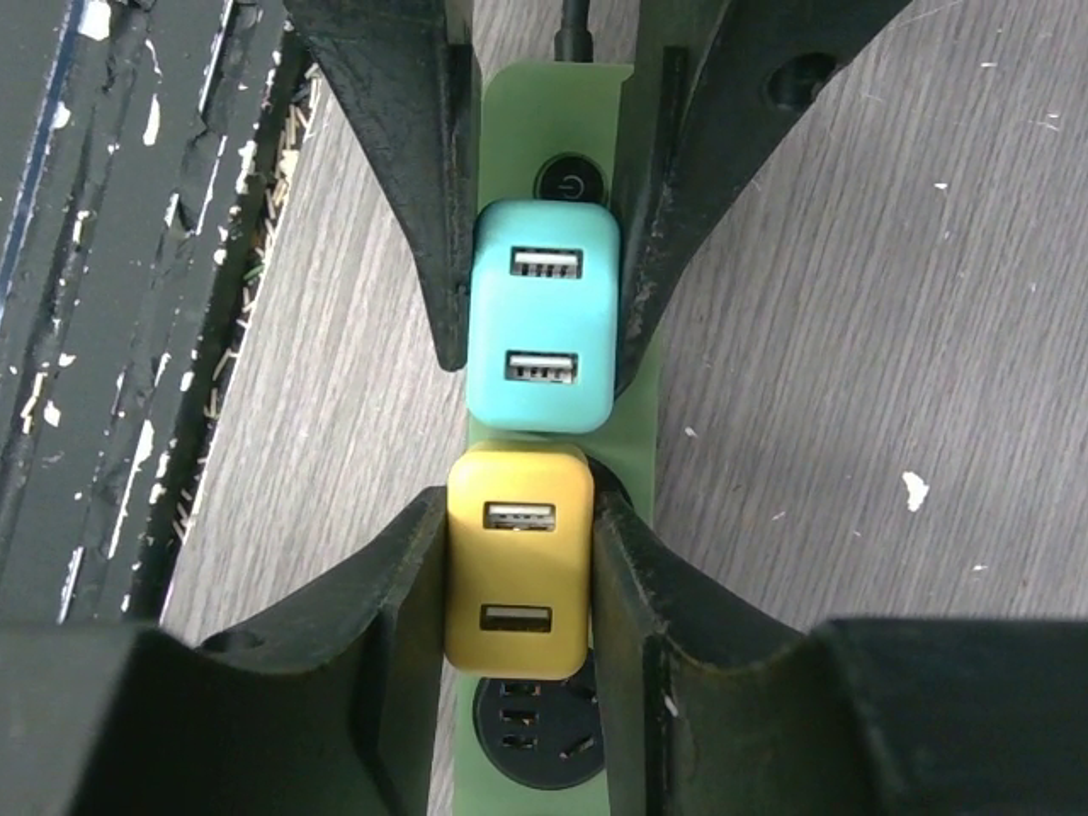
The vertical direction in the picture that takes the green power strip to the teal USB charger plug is down.
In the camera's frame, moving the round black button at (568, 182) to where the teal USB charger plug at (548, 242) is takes 0.2 inches to the left, 1.0 inches down and 1.9 inches back.
